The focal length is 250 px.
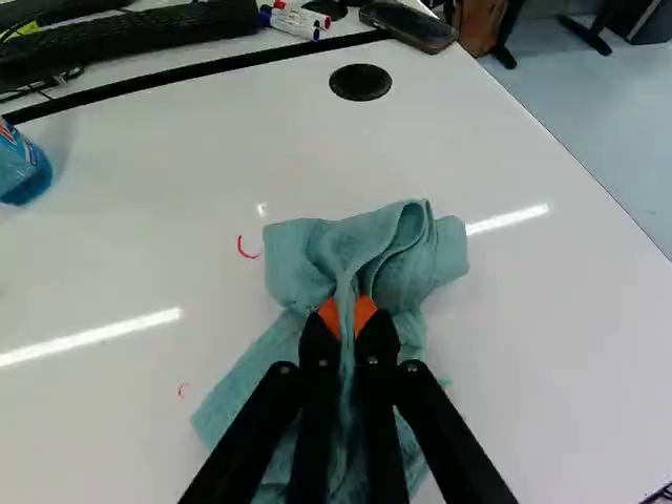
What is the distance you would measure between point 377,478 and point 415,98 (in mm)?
407

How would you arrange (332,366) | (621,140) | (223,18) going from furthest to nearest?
(621,140) → (223,18) → (332,366)

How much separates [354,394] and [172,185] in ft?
0.975

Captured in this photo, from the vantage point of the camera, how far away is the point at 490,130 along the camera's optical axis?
315 millimetres

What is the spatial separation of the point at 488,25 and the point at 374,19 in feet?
6.208

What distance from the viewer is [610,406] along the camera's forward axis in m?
0.182

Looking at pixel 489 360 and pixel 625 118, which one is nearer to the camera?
pixel 489 360

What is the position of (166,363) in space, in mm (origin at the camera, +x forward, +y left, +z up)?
(199, 143, -83)

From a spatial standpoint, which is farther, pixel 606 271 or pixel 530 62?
pixel 530 62

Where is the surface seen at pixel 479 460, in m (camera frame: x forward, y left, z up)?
(0.084, -0.046, -0.068)

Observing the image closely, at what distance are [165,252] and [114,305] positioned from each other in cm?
6.1

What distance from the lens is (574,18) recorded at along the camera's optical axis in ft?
6.734

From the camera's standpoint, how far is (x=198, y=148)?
0.305 metres

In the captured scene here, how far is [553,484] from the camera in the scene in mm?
162

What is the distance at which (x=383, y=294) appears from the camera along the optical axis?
6.89 inches

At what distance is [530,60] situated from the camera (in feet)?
5.863

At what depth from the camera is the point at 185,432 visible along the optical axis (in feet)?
0.583
